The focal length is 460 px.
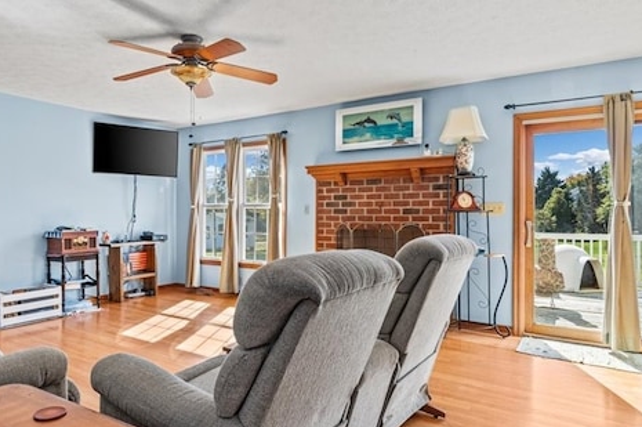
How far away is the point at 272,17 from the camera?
9.57 feet

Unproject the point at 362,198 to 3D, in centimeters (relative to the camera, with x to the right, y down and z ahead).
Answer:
(43, -16, 510)

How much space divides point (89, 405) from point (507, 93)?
4.19 meters

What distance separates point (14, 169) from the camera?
4.68 metres

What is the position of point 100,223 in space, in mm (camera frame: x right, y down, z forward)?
(-2838, 123, 5673)

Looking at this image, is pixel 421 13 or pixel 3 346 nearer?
pixel 421 13

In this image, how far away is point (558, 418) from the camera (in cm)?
269

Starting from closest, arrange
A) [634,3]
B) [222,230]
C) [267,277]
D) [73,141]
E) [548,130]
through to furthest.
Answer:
[267,277] < [634,3] < [548,130] < [73,141] < [222,230]

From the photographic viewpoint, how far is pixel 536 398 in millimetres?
2955

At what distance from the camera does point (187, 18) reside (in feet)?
9.48

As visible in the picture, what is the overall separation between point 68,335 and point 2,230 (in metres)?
1.53

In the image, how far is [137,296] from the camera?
580 centimetres

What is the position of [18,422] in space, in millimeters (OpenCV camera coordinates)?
(-681, 470, 973)

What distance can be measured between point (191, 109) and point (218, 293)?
2412 mm

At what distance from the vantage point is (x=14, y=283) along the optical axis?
4.72 m

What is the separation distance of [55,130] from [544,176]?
16.9 ft

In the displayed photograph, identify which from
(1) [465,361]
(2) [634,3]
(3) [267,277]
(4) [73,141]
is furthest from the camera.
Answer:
(4) [73,141]

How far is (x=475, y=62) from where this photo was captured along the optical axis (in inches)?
157

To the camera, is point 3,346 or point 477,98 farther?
point 477,98

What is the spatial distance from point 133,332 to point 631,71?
4768 mm

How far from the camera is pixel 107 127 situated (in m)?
5.46

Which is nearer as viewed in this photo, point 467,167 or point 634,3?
point 634,3

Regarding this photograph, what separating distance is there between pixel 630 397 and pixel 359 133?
3.23 m
